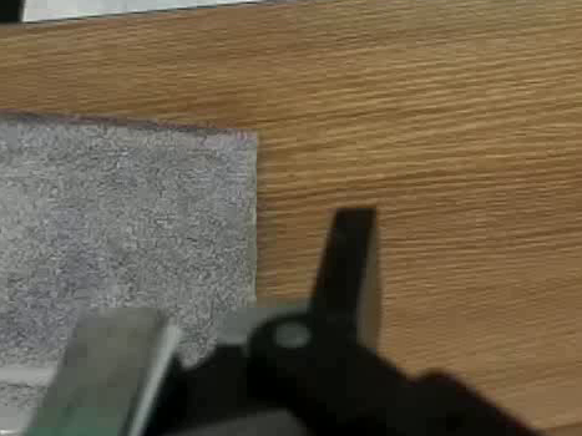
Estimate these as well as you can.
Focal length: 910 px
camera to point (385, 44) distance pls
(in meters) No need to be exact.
Looks like 0.50 m.

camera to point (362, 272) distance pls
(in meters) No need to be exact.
Looks like 0.13 m.

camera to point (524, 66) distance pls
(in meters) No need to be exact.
Looks like 0.50 m.

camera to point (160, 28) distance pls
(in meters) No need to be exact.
Looks like 0.50 m.

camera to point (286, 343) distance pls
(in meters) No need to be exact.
Looks like 0.12 m.

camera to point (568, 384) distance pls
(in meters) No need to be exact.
Looks like 0.54 m.

